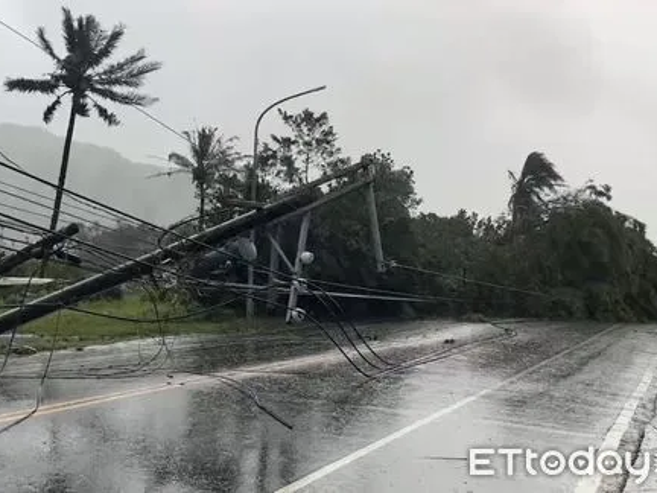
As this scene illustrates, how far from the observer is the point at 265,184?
3663cm

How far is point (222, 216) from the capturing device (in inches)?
1143

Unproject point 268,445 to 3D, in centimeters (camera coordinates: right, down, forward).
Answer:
(-56, 186, 765)

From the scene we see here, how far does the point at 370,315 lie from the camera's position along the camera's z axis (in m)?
36.1

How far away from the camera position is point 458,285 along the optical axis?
122 feet

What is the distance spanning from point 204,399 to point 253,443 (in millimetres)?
2638

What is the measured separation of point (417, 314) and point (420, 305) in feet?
2.24

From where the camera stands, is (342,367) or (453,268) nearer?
(342,367)

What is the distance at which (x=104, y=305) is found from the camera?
33076 mm

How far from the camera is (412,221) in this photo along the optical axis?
3684cm

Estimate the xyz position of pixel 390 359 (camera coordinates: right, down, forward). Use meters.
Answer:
(1.21, 2.24, 16.18)

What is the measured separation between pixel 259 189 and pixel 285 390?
24.7 m

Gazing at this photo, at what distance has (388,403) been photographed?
10500 millimetres

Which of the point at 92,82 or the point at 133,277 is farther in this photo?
the point at 92,82

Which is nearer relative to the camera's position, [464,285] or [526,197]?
[464,285]

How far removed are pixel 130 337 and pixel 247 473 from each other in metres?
15.0

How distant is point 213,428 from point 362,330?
1809 centimetres

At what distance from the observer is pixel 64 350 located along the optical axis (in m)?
17.3

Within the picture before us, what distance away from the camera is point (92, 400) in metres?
9.74

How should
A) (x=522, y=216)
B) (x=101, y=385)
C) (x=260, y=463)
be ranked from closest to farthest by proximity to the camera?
(x=260, y=463)
(x=101, y=385)
(x=522, y=216)

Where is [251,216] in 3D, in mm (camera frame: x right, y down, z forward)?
(-1681, -649, 17800)

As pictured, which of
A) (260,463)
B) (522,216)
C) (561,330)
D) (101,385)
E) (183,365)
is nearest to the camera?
(260,463)

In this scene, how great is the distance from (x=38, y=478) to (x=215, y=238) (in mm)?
11333
